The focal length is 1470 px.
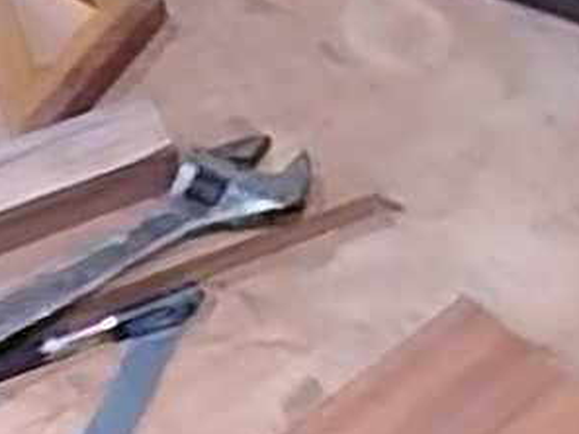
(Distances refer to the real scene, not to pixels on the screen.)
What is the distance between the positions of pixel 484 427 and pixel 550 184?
0.242m

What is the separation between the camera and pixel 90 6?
85.2cm

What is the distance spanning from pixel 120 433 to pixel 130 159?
5.88 inches

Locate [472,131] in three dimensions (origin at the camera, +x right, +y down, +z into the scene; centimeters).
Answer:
(10.5, -4.9, 83.8)

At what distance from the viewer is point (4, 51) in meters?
0.838

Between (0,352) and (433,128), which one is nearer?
(0,352)

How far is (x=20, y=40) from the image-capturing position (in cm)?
84.5

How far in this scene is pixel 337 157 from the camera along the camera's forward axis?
826 mm

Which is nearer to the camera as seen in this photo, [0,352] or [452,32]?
[0,352]

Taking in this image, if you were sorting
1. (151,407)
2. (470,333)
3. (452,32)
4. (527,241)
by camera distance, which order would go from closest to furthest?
(470,333) → (151,407) → (527,241) → (452,32)

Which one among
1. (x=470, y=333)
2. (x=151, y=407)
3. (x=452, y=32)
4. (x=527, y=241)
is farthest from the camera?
(x=452, y=32)

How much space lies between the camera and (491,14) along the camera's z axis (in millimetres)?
883

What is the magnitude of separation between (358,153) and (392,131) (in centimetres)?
2.4

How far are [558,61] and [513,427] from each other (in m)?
0.316

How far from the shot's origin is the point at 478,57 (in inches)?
34.15

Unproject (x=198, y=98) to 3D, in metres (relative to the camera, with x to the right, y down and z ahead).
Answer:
(-0.051, -0.067, 0.834)

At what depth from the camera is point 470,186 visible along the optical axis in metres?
0.822

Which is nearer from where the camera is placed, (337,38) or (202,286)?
(202,286)

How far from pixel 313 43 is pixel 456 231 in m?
0.146

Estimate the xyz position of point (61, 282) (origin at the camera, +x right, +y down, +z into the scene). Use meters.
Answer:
(-0.110, 0.032, 0.715)

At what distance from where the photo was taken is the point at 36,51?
84.1 cm

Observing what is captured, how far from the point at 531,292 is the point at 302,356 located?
0.129 metres

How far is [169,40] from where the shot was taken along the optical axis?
2.808 ft
